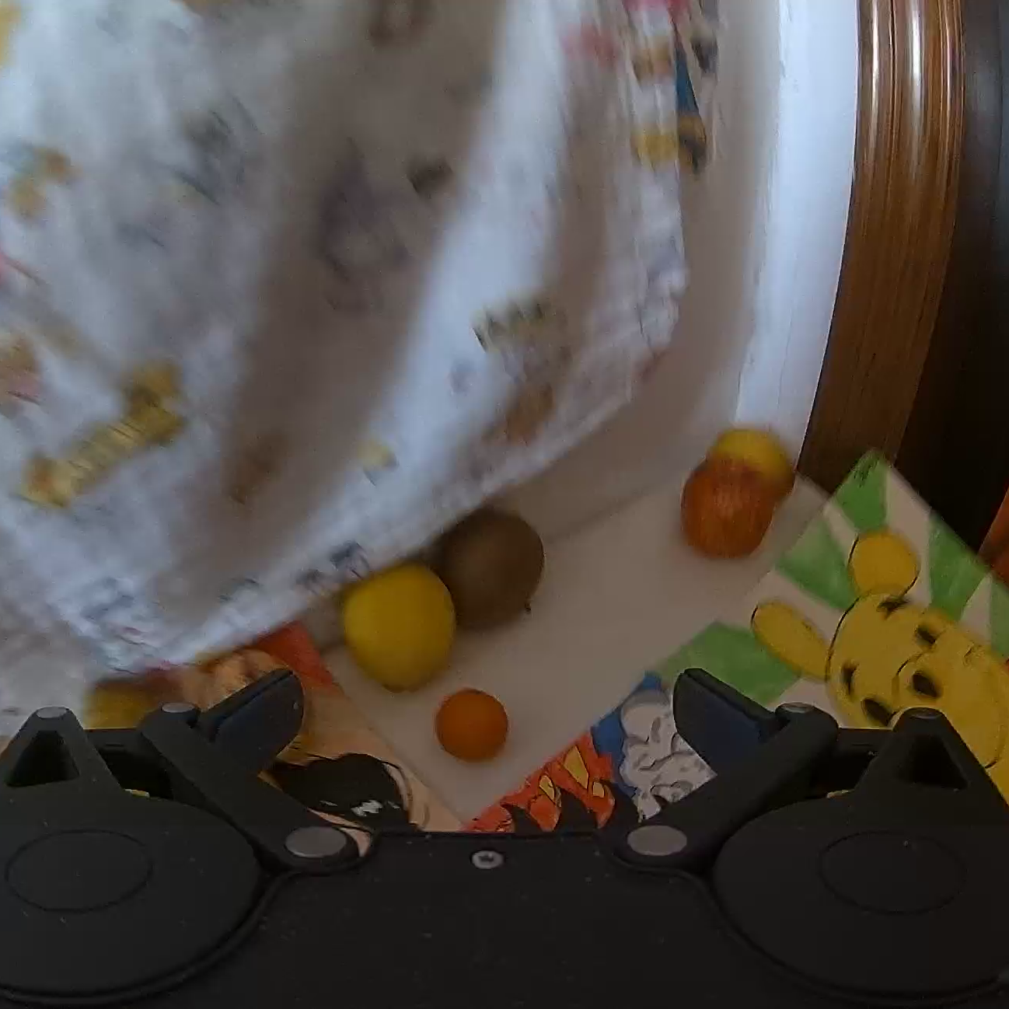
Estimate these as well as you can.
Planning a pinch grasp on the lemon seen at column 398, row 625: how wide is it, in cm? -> Somewhere near 5.5 centimetres.
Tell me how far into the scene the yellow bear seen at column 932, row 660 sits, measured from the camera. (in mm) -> Roughly 278 millimetres.
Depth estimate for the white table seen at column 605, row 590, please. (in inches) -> It's 13.5 inches away.
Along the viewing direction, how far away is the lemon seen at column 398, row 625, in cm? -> I'd say 27.0 centimetres.
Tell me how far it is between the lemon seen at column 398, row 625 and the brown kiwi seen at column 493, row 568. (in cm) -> About 5.9 centimetres, straight-line.
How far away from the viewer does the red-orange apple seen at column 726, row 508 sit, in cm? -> Around 33.7 centimetres.
